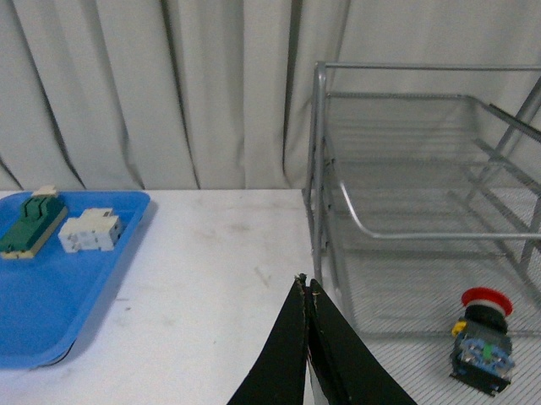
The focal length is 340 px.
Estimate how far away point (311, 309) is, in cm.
8.3
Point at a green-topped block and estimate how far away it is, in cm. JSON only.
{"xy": [33, 223], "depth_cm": 51.5}
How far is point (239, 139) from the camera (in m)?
0.591
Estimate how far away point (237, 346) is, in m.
0.379
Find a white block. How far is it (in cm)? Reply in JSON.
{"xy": [89, 232], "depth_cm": 49.0}
